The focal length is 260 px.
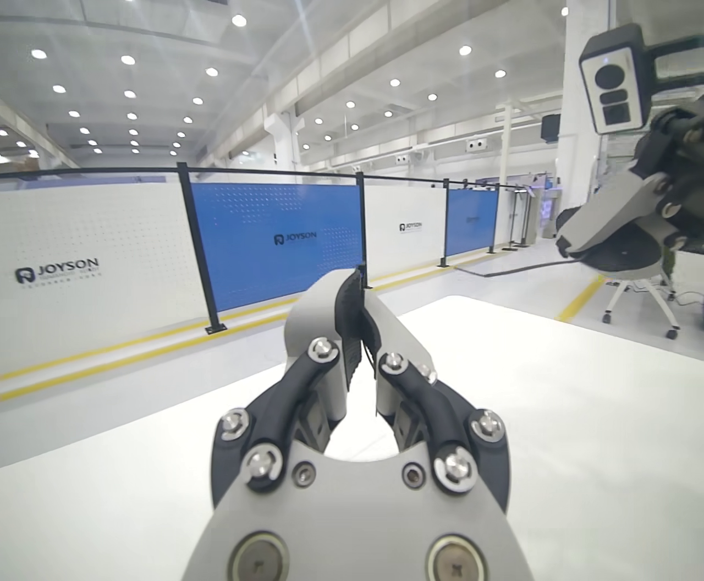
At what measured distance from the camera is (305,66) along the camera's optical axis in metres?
4.336

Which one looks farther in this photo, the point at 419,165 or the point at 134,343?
the point at 419,165

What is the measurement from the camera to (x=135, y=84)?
4115 mm

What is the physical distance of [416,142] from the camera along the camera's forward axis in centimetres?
576.1

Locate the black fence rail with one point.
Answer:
(275, 171)

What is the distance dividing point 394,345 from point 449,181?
3721 millimetres

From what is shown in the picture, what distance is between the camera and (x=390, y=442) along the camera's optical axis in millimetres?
319

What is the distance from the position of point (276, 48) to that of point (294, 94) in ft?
2.793

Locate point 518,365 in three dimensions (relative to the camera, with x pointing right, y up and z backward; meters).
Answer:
(0.274, -0.129, -0.446)

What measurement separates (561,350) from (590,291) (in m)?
2.606

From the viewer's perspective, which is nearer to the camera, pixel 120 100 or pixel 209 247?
pixel 209 247

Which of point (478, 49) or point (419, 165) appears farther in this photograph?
point (419, 165)

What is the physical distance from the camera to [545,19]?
132.15 inches

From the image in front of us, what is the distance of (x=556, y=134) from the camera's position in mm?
3701

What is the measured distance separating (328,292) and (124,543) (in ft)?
1.051

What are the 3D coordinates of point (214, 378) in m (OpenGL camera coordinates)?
(-0.848, -0.515, -1.505)

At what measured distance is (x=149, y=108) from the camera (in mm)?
4842

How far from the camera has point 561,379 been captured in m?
0.401
